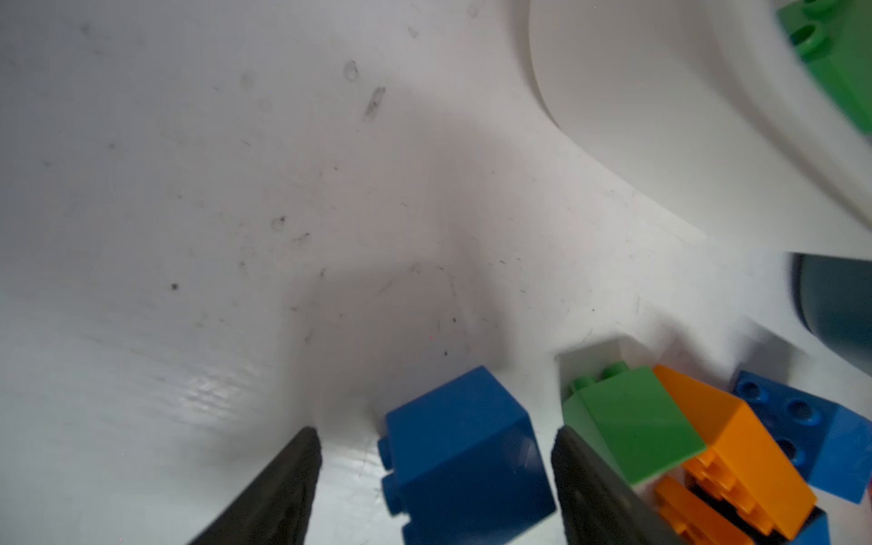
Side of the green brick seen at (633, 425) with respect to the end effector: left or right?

Right

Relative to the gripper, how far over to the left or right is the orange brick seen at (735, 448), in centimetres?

Right by 10.5 cm

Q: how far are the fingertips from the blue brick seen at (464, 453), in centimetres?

Approx. 1.7 cm

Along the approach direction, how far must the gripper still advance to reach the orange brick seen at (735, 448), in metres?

Approx. 0.005 m

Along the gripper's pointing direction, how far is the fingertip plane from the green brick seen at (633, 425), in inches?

Approx. 0.4 in

